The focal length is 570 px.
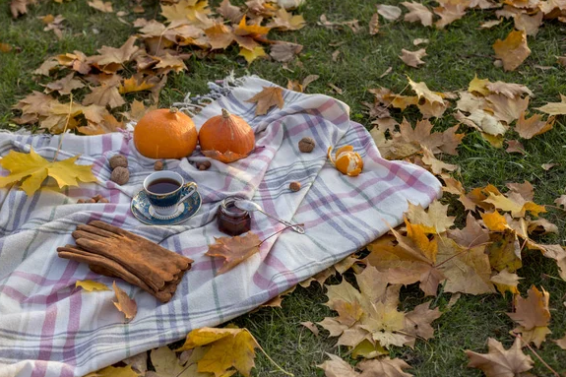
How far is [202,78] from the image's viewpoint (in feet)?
12.3

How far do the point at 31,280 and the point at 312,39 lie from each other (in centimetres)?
250

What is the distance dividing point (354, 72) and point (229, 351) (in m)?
2.18

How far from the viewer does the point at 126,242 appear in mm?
2492

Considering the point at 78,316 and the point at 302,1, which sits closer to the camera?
the point at 78,316

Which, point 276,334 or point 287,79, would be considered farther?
point 287,79

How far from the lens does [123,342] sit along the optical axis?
2.21 meters

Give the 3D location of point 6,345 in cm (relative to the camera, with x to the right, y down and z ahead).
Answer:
(-105, 59, 218)

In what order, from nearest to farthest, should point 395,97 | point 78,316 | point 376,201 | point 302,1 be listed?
1. point 78,316
2. point 376,201
3. point 395,97
4. point 302,1

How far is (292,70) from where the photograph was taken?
12.5 ft

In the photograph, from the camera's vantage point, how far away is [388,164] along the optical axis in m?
2.92

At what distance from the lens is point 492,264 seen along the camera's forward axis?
2.47m

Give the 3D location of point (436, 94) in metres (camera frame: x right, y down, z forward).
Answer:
(0.91, -0.56, 3.42)

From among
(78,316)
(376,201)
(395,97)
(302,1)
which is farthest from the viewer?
(302,1)

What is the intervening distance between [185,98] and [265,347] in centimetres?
172

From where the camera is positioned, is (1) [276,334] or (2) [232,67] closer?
(1) [276,334]

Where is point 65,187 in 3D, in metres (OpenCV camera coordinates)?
(-1.07, 0.00, 2.82)

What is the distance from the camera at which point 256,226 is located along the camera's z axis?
2.67 meters

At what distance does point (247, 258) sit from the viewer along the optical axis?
2.46 meters

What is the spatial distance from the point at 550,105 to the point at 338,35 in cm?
152

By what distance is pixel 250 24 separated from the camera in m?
4.09

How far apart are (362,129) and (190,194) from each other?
1070 millimetres

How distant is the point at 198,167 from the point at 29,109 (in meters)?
1.24
